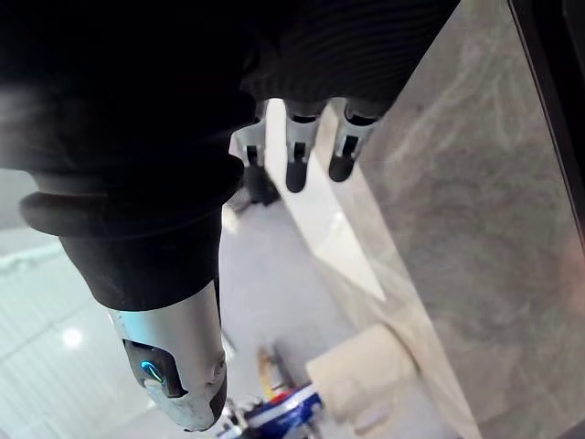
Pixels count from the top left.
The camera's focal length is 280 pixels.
Q: please estimate depth for the point at (505, 123)
A: around 20.8 cm
Q: Does the camera see the point at (68, 88) at a greater distance than the point at (496, 17)? Yes or no?
A: no
Q: Report the depth value at the point at (535, 280).
A: around 23.0 cm
Q: At what distance from the camera does the point at (487, 39) appear?
A: around 19.8 cm
Q: Report the point-to-point distance between the point at (438, 180) and the point at (487, 39).
A: around 11.0 cm
Q: Looking at this photo, what's the depth of the point at (484, 165)?
A: around 21.1 cm
Q: What is the true 3D distance from the point at (505, 123) to the point at (68, 88)?
A: around 27.2 cm
Q: Quick check: how far is the point at (535, 280) from the point at (484, 165)?
A: around 11.2 cm
